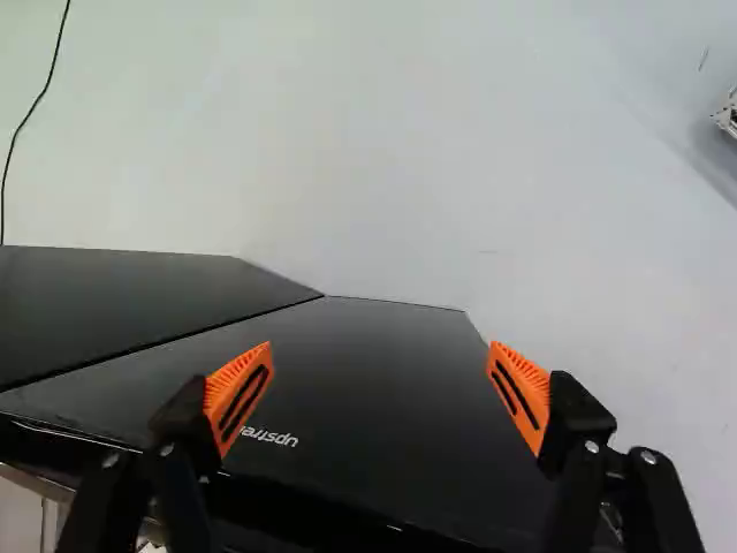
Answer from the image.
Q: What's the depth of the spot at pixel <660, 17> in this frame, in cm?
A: 73.3 centimeters
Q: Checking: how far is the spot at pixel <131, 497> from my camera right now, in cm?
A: 10.1 centimeters
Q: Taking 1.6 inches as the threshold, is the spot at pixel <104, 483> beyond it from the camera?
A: yes
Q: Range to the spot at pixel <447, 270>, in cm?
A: 90.2 centimeters
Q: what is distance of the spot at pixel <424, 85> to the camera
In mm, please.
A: 873 millimeters
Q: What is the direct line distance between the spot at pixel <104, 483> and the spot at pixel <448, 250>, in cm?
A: 88.8 centimeters
